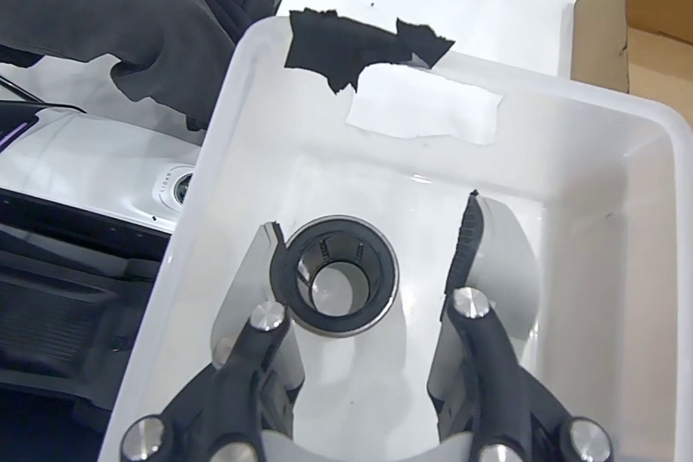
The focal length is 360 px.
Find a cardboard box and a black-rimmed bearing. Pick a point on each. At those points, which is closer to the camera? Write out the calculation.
Cardboard box: pixel (671, 32), depth ~ 28.6 cm
Black-rimmed bearing: pixel (307, 253), depth ~ 16.3 cm
Depths: 16.3 < 28.6
Closer to the camera: black-rimmed bearing
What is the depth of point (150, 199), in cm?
45.2
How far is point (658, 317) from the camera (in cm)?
14.0
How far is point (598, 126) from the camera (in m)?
0.167
